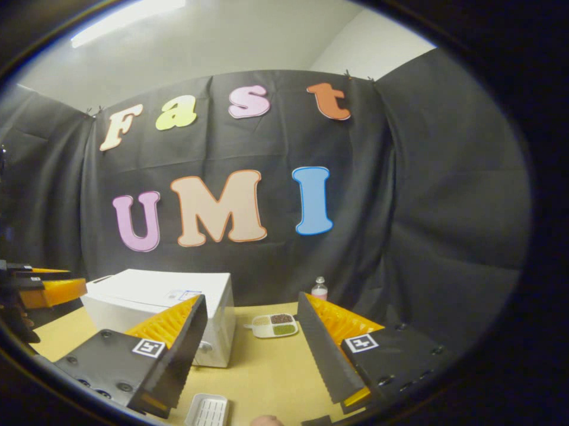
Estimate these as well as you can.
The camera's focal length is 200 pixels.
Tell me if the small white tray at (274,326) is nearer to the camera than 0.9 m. Yes.
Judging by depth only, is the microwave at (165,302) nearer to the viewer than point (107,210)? Yes.
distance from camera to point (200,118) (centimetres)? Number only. 75.0
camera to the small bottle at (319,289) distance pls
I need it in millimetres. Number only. 687
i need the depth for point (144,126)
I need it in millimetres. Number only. 702
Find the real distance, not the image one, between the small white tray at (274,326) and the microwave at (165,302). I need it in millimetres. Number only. 444
